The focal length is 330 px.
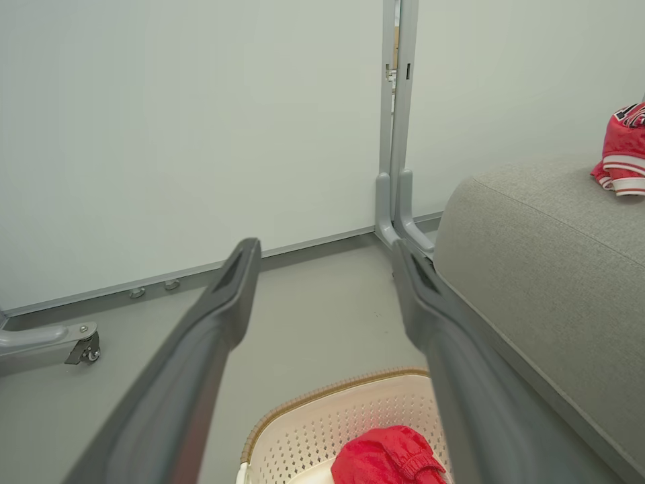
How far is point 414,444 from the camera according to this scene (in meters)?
0.444

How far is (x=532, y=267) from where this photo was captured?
0.469 meters

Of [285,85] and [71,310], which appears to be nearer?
[285,85]

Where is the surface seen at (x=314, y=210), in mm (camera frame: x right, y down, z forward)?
(-18, -81, 849)

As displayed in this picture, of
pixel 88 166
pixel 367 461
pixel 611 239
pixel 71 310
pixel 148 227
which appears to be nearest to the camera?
pixel 611 239

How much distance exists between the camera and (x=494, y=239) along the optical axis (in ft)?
1.730

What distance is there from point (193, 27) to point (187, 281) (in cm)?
60.4

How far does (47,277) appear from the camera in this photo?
0.701m

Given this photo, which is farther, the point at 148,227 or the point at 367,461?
the point at 148,227

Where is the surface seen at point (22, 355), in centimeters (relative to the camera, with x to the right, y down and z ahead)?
(-62.6, 23.8, 65.8)

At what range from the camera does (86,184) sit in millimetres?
639

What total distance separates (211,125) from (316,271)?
44.8 centimetres

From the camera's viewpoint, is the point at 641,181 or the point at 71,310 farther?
the point at 71,310

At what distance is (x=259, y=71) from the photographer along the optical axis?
64.6 cm

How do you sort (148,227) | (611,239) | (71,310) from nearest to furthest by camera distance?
(611,239), (148,227), (71,310)

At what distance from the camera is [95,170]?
632mm

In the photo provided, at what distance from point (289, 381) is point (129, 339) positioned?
386mm

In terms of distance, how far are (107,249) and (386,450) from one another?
67.9 cm

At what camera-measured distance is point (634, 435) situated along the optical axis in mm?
372

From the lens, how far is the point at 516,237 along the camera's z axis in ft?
1.618

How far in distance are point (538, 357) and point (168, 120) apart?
0.759m

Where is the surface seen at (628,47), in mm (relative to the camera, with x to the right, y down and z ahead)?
(915, -580, 924)

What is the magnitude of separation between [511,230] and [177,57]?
649 mm
